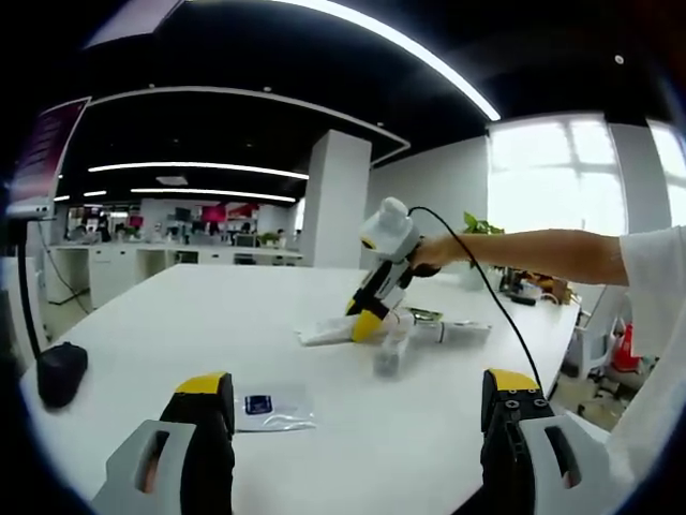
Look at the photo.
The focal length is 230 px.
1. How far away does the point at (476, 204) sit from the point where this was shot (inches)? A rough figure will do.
The depth is 93 in.
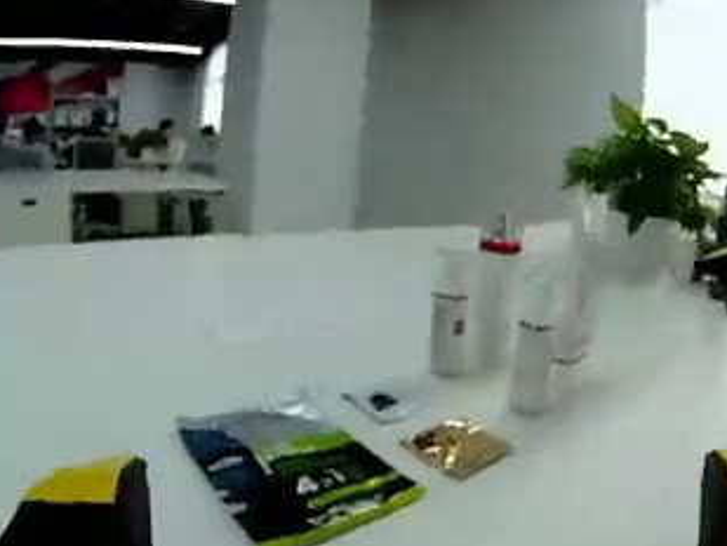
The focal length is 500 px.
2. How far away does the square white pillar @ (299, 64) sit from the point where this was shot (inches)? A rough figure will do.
The depth is 104 in.
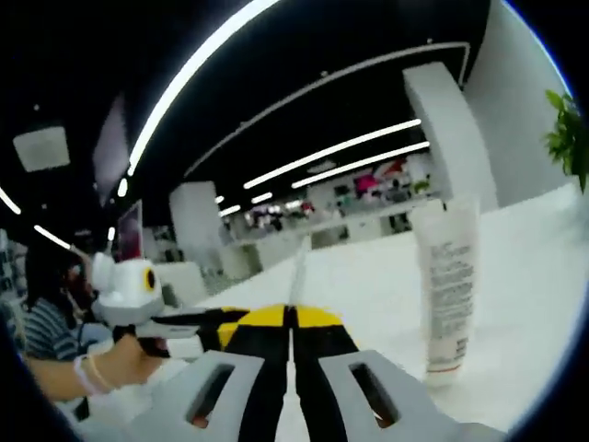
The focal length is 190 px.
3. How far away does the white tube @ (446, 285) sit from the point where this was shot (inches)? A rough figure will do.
The depth is 4 in.
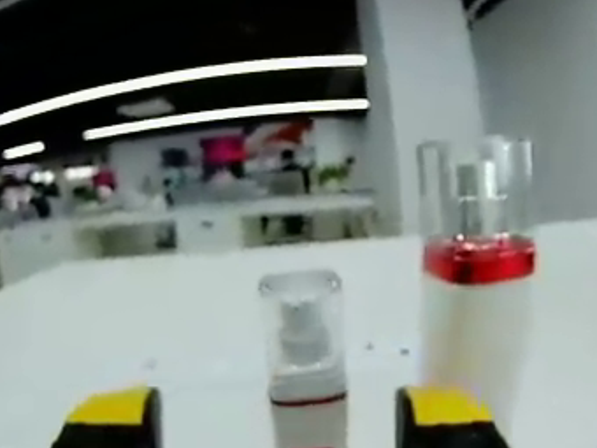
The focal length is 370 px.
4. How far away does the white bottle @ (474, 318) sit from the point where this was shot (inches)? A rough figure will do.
The depth is 4 in.
